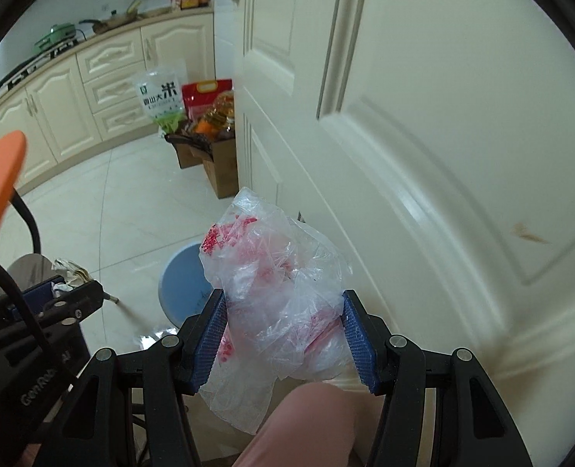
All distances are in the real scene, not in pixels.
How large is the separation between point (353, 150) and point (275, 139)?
201mm

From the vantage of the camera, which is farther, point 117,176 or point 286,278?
point 117,176

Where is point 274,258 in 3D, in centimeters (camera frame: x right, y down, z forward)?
(-0.6, 1.1, 10.5)

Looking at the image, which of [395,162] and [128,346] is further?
[128,346]

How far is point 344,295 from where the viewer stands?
103 millimetres

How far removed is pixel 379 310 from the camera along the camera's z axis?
210mm

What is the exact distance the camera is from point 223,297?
9.9 centimetres

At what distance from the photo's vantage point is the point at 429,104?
107 mm

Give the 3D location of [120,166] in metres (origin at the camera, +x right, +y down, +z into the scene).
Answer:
(-0.946, -0.387, 1.067)

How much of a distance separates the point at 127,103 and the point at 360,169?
57.26 inches

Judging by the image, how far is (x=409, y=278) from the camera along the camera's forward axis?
16.4cm

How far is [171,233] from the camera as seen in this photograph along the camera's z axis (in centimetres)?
86.3

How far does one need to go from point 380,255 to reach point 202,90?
1.05 m

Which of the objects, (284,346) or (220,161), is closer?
(284,346)

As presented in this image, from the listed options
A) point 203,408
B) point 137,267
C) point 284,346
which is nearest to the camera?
point 284,346

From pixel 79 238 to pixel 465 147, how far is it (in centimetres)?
125.9

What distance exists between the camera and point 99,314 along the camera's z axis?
62.5 centimetres

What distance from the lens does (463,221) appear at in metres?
0.11

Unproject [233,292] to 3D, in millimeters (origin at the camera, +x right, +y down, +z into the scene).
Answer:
(-24, 26, 101)

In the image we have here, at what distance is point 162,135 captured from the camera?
1205 millimetres

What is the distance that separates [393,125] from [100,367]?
198 mm

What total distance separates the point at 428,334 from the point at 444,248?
0.07 meters

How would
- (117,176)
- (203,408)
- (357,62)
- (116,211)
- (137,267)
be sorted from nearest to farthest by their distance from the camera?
1. (357,62)
2. (203,408)
3. (137,267)
4. (116,211)
5. (117,176)
